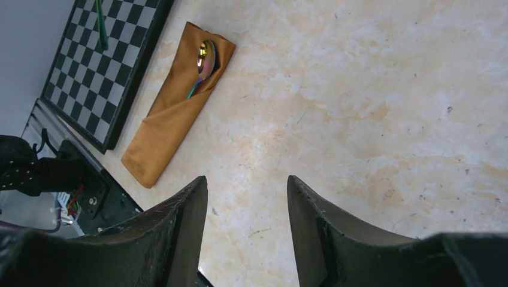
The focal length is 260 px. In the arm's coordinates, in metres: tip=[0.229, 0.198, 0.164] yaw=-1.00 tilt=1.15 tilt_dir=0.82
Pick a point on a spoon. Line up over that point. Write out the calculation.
Spoon: at (206, 48)
Going straight down, the gripper lands at: (318, 191)
Offset right in the image ~ -0.133 m
Offset up in the image ~ 0.192 m
Image right, in the arm's axes = (cos(yaw), sin(yaw)) = (cos(-1.00), sin(-1.00)) = (0.540, -0.841)
Image up, in the arm's axes = (-sin(yaw), cos(yaw)) = (0.841, 0.540)
Move = offset right * image right + offset up * image up = -0.133 * (0.540, -0.841) + 0.192 * (0.841, 0.540) = (0.090, 0.216) m
Goal = tip + move = (0.229, 0.198) + (0.090, 0.216) = (0.319, 0.414) m
Length of the move = sqrt(0.090**2 + 0.216**2) = 0.234 m
Lined up already (within 0.02 m)? 0.234 >= 0.02, so no
